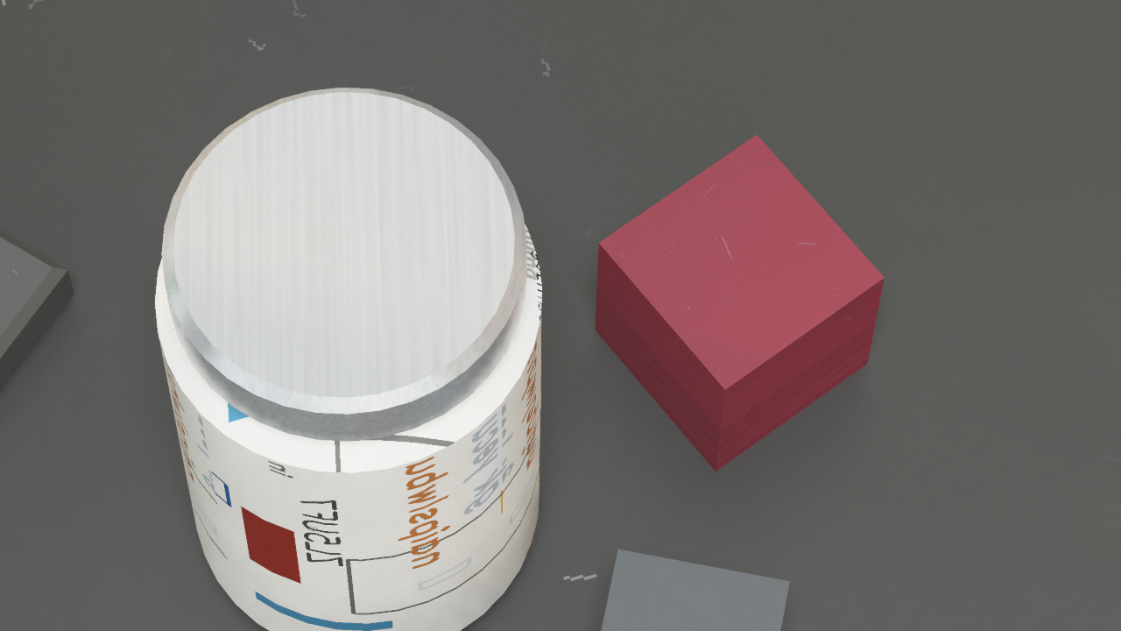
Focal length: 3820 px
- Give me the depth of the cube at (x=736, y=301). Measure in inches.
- 28 inches
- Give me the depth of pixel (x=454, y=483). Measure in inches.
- 26 inches
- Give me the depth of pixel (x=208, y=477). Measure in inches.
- 26 inches
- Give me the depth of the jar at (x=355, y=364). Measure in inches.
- 24 inches
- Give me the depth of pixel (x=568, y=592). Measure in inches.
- 29 inches
